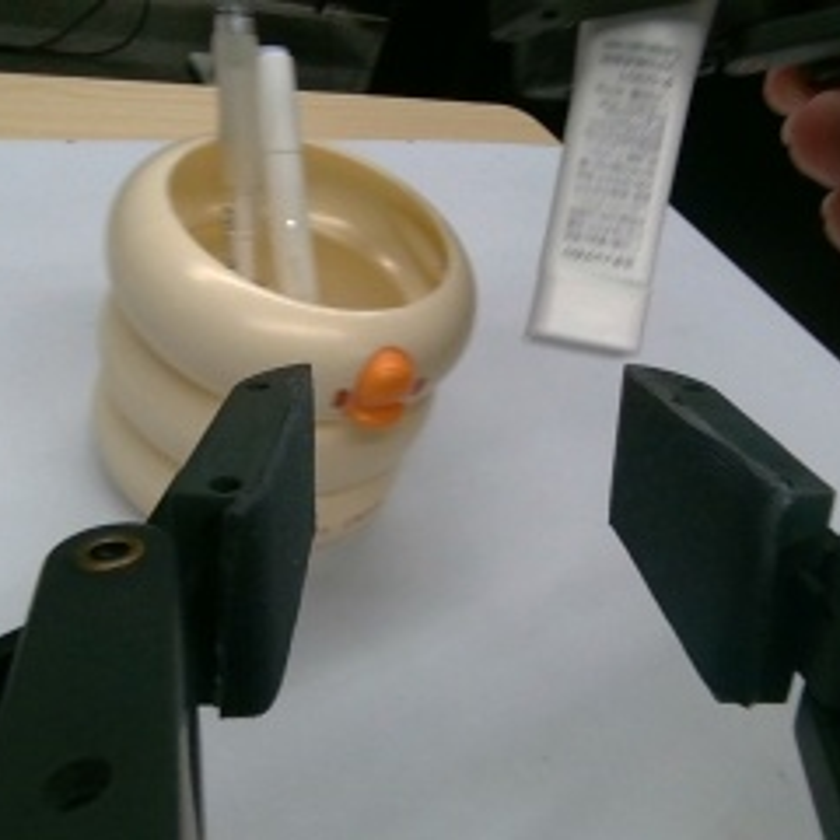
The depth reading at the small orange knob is 18.4 cm.
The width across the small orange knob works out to 2.2 cm.
